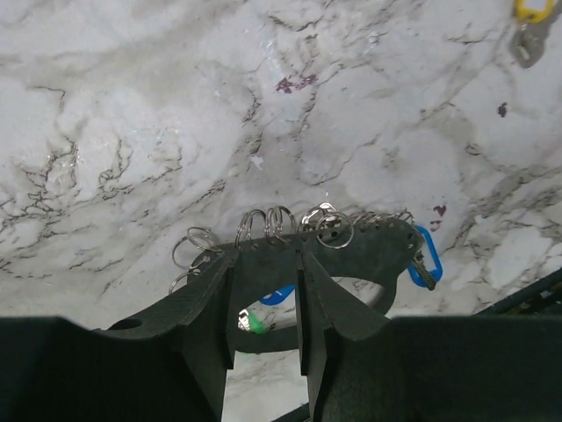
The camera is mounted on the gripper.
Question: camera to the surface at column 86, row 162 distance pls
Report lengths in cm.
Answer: Depth: 18.8 cm.

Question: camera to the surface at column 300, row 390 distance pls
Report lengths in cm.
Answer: Depth: 24.8 cm.

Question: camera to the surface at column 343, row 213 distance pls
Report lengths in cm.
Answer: Depth: 22.5 cm.

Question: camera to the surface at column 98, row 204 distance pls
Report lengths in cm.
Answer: Depth: 19.4 cm.

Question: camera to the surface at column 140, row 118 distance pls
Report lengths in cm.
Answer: Depth: 18.9 cm.

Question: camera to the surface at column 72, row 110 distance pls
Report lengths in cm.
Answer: Depth: 18.1 cm.

